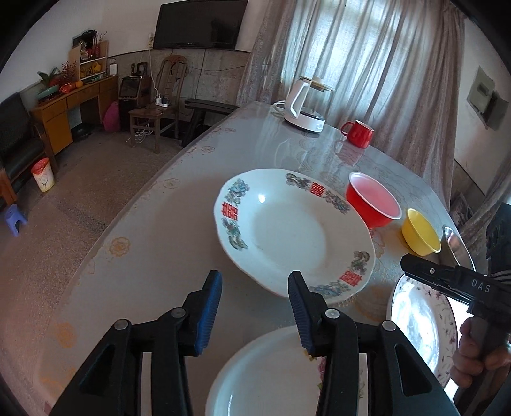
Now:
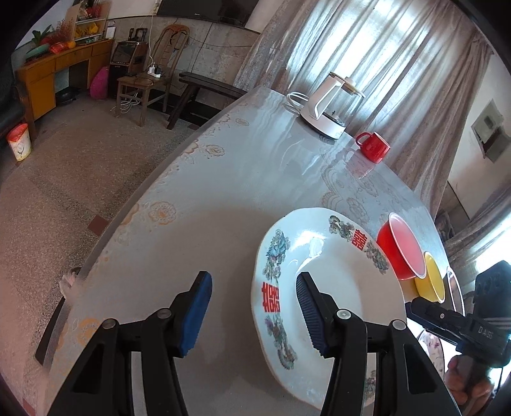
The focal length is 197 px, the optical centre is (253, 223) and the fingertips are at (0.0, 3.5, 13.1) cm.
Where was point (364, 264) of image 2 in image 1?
[325, 207]
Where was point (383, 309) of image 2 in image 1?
[348, 242]
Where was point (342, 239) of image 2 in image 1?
[300, 189]
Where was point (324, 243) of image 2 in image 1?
[284, 193]
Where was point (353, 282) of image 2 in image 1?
[315, 220]
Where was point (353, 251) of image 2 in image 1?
[312, 198]
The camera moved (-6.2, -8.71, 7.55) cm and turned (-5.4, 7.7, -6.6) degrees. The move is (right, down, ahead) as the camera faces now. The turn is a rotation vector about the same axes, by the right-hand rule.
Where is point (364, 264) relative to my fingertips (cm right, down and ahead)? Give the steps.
In image 1: (325, 207)
Lens distortion: too large to triangulate
Depth ~ 20.2 cm
Right of the camera ~ 13.1 cm
Down from the camera ~ 4.9 cm
From the fingertips = (right, down, depth) - fingertips = (13.1, 4.9, 20.2) - (0.0, 3.5, 13.1) = (13.1, 1.4, 7.1) cm
Is that point where the fingertips would close? no
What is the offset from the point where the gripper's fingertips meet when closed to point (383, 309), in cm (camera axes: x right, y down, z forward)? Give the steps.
In image 1: (348, 242)
Lens distortion: too large to triangulate
Depth ~ 17.6 cm
Right of the camera ~ 15.0 cm
Down from the camera ~ 10.0 cm
From the fingertips = (right, down, depth) - fingertips = (15.0, 10.0, 17.6) - (0.0, 3.5, 13.1) = (15.0, 6.5, 4.5) cm
Is that point where the fingertips would close? no
